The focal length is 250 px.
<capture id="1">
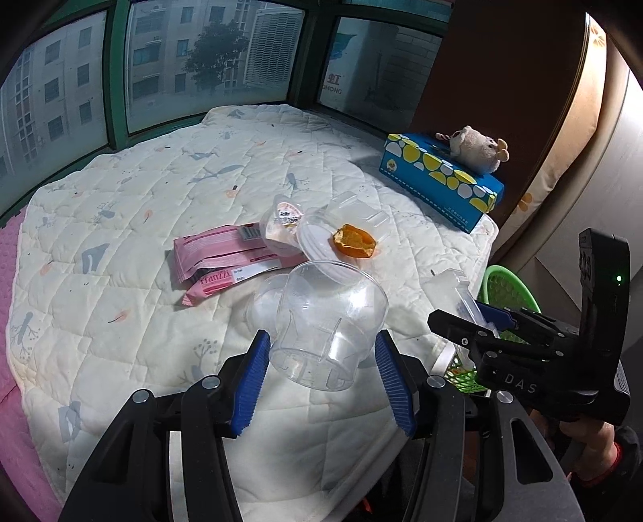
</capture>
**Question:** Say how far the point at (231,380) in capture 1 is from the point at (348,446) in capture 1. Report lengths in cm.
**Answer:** 13.3

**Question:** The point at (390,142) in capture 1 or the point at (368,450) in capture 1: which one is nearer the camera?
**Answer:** point at (368,450) in capture 1

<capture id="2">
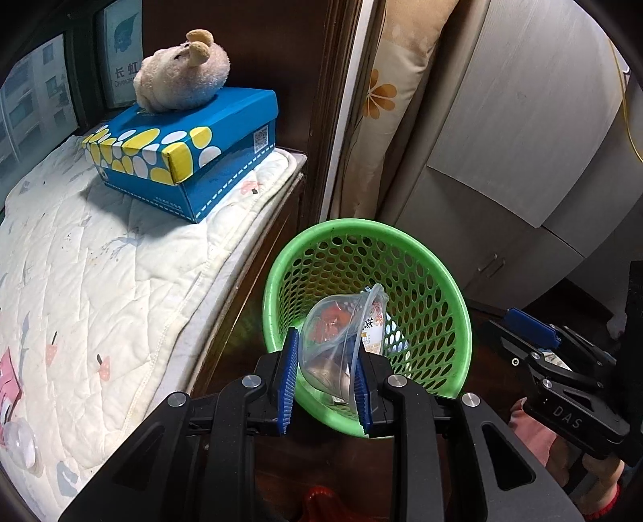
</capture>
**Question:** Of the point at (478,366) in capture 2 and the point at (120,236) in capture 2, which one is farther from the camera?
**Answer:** point at (478,366) in capture 2

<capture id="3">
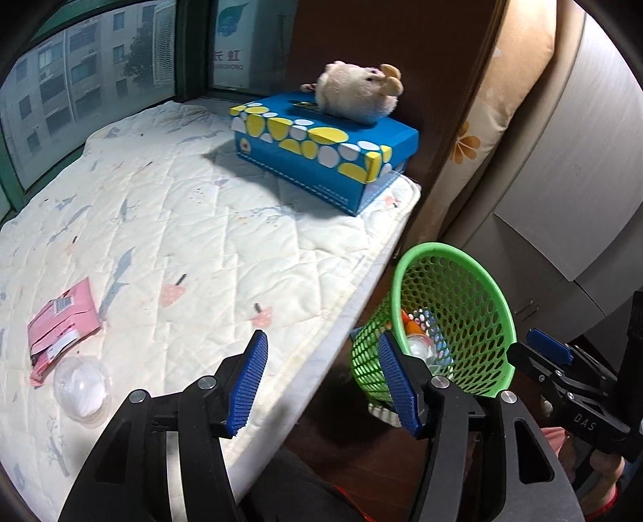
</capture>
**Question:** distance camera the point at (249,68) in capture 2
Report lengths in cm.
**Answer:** 21.6

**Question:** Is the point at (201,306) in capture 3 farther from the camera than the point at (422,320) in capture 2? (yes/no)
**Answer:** No

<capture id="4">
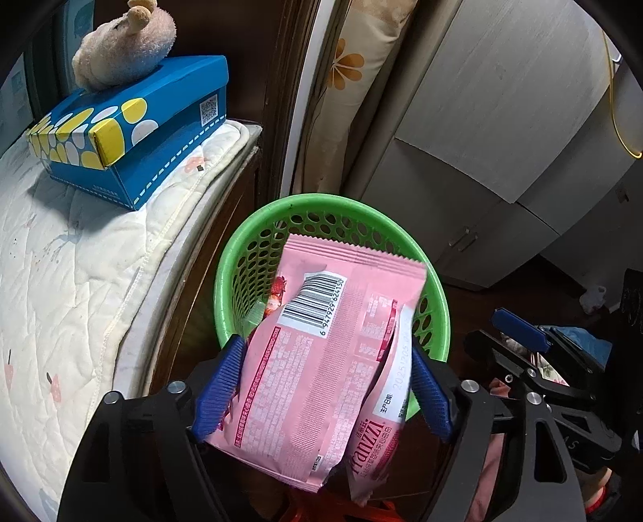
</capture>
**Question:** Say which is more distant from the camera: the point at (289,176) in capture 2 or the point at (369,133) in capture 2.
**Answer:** point at (369,133) in capture 2

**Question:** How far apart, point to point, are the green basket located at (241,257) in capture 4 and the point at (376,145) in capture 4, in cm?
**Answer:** 50.3

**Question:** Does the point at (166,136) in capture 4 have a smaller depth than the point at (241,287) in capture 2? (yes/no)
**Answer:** Yes

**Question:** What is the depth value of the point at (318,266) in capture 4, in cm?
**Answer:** 12.1

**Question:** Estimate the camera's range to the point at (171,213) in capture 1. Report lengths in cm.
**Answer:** 28.2

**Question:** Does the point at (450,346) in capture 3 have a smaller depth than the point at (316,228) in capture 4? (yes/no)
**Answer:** No

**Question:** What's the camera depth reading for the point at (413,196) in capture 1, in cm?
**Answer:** 42.5

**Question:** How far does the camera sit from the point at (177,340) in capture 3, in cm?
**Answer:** 18.0

